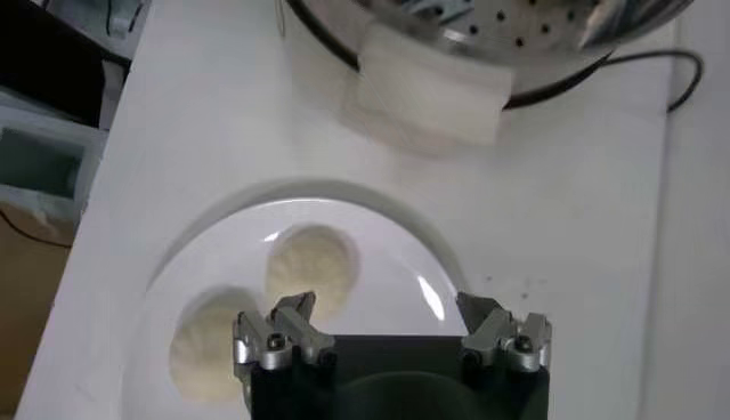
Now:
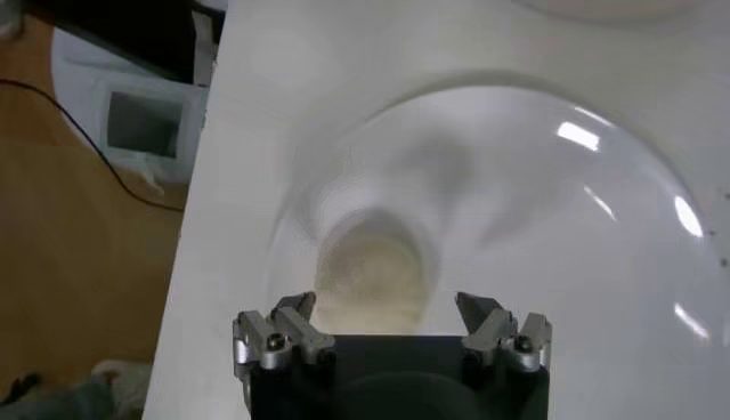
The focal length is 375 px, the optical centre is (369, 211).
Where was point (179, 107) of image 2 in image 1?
[81, 149]
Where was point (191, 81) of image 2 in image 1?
[96, 125]
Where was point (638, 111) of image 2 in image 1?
[432, 216]
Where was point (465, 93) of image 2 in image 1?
[301, 200]
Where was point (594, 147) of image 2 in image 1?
[394, 244]
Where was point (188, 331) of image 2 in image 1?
[52, 390]
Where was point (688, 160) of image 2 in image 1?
[464, 253]
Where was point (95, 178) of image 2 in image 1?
out of view
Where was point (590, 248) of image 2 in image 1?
[393, 316]
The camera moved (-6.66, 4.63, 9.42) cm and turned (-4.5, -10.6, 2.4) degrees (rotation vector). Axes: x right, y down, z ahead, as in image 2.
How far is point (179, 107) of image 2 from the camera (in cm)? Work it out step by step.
Match in image 1: (81, 149)
Lens distortion: small
Without the rotation = (81, 149) rotated by (4.5, 10.6, -2.4) degrees = (173, 137)
Disparity in y = 137 - 107 = 30 px
Pixels from centre = 137 - 211 = -74 px
Depth = (focal length × move down - pixels from centre × move ahead) / disparity = (375 × 4.63 - (-74) × 9.42) / 30 = (1736.25 - (-697.08)) / 30 = 2433.33 / 30 = 81.1 cm
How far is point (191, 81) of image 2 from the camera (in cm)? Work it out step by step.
Match in image 1: (96, 125)
Lens distortion: small
Without the rotation = (96, 125) rotated by (4.5, 10.6, -2.4) degrees = (183, 114)
Disparity in y = 114 - 81 = 33 px
Pixels from centre = 114 - 211 = -97 px
Depth = (focal length × move down - pixels from centre × move ahead) / disparity = (375 × 4.63 - (-97) × 9.42) / 33 = (1736.25 - (-913.74)) / 33 = 2649.99 / 33 = 80.3 cm
